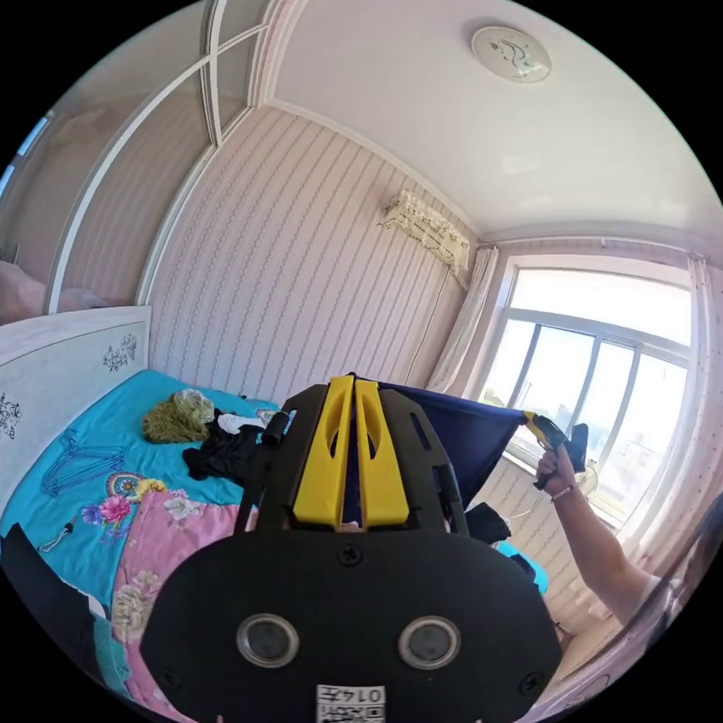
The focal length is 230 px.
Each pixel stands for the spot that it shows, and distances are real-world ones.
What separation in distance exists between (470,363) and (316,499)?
8.495 ft

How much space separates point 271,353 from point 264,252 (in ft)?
2.835

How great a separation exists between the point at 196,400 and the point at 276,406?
2.487ft

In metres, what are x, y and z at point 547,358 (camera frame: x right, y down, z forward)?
(1.845, -0.059, 1.820)

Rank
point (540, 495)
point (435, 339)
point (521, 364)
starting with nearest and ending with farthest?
point (540, 495) → point (521, 364) → point (435, 339)

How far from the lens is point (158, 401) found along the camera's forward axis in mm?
1097

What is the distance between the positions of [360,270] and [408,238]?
669mm

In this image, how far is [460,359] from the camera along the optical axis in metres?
2.306

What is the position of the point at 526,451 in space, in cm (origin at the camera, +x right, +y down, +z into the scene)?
(156.7, 82.1, 170.9)

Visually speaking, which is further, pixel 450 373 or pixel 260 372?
pixel 450 373

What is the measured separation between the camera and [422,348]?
100.29 inches

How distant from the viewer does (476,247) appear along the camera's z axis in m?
2.587

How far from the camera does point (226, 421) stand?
4.056 ft

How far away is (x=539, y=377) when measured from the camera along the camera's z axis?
184.3 centimetres

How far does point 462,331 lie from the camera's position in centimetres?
239.4

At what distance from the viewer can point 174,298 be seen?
1.449 metres

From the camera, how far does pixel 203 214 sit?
53.80 inches

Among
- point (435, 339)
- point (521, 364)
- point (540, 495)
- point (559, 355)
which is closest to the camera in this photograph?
point (540, 495)

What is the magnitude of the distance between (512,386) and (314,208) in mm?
2555

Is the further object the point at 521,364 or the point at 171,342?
the point at 521,364

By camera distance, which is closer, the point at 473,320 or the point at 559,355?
the point at 559,355

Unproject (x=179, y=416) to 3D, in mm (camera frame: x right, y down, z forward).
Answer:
(-1002, 284, 995)

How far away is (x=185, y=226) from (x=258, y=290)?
0.863 m
